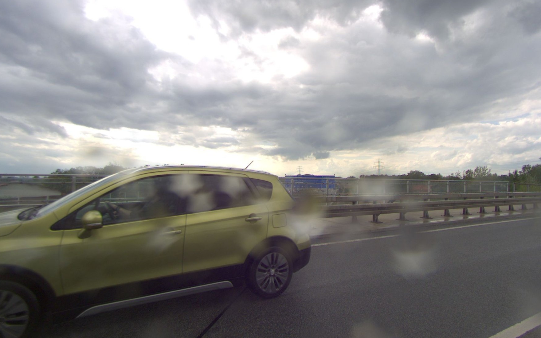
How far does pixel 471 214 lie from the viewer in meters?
11.5

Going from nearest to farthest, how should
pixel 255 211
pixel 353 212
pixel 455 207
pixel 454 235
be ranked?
pixel 255 211, pixel 353 212, pixel 454 235, pixel 455 207

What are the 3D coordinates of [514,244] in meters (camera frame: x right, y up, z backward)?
(5.61, -1.68, -7.06)

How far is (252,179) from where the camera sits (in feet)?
12.6

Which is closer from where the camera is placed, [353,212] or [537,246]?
[353,212]

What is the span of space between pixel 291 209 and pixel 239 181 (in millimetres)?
769

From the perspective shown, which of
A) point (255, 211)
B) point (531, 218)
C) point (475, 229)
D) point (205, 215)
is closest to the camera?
point (205, 215)

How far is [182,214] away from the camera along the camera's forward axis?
3151 mm

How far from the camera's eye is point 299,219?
151 inches

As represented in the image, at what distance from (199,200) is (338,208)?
1.93m

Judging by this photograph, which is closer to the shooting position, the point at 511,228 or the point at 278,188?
the point at 278,188

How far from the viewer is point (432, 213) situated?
11238mm

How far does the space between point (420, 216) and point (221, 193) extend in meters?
8.56

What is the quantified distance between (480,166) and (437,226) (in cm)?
8684

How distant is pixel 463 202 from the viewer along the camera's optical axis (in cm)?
1186

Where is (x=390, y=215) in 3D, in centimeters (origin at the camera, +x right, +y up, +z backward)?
(413, -154, -1050)

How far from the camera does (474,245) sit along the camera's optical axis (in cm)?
674

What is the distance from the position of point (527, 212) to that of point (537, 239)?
24.2 feet

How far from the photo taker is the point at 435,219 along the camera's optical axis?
999 cm

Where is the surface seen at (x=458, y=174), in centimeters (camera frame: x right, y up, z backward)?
(4682, -127, -7657)

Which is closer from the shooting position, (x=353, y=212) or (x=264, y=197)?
(x=264, y=197)

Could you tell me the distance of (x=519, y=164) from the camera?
7484 cm

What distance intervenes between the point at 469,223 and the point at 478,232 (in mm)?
1617
